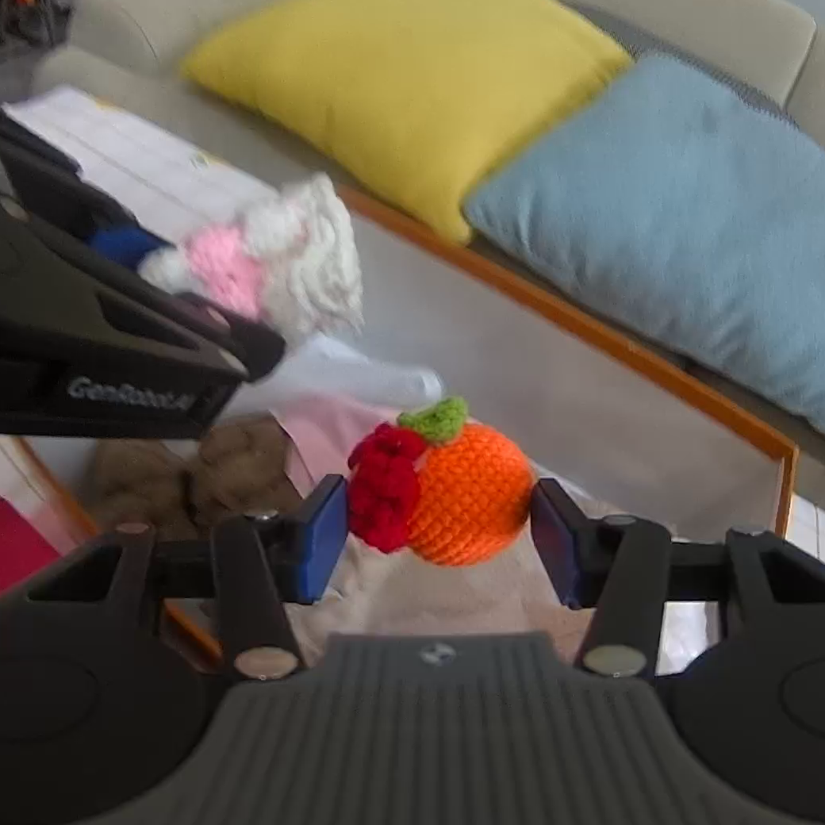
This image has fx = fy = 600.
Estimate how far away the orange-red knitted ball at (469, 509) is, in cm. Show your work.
Real size ~ 3.4 cm
Opposite edges: (458, 565), (486, 426)
Size in pixels = sqrt((486 - 458)**2 + (565 - 426)**2) = 142 px
Depth = focal length * real size / size in pixels = 600 * 3.4 / 142 = 14.4 cm
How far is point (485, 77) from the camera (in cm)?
50.0
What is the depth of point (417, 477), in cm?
13.7
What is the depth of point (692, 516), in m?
0.30
